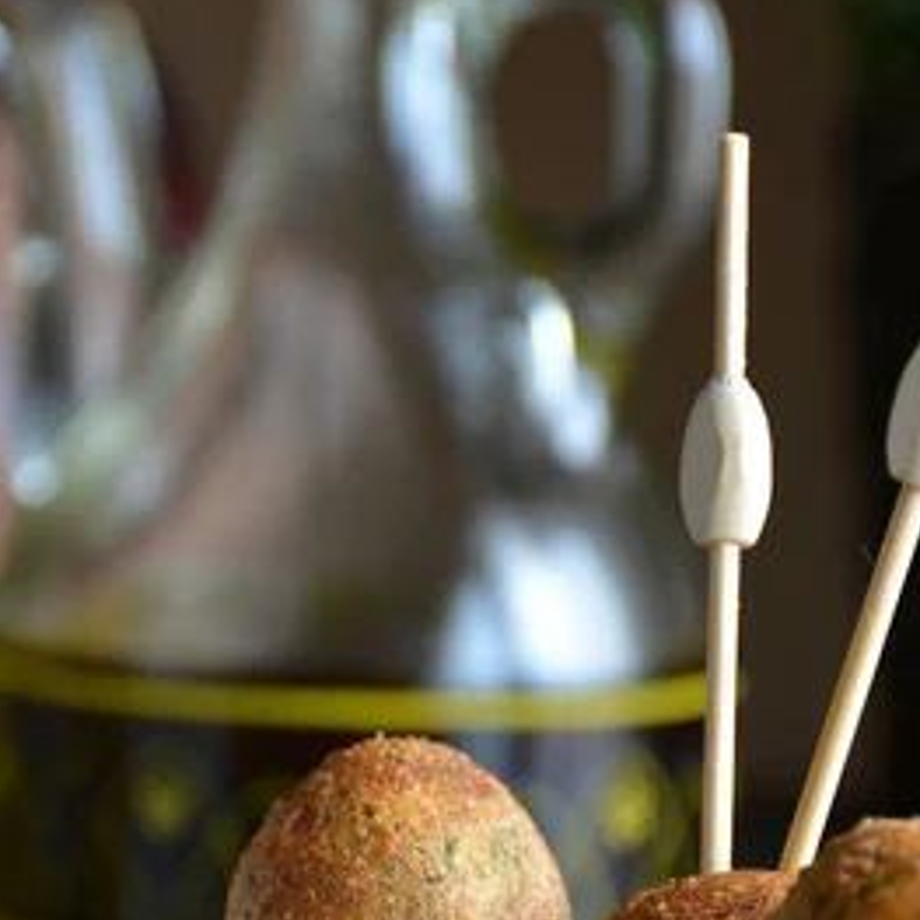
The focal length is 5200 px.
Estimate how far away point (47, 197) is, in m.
0.850
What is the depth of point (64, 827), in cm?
76.4
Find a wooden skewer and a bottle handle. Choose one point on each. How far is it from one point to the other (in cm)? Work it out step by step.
Wooden skewer: pixel (722, 498), depth ≈ 54.3 cm
Bottle handle: pixel (641, 92), depth ≈ 77.3 cm
Difference across the image ≈ 6.7 cm
Depth difference = 77.3 - 54.3 = 23.0 cm
Distance = sqrt(difference across the image^2 + depth difference^2) = sqrt(6.7^2 + 23.0^2) = 24.0 cm
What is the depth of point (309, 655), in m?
0.739
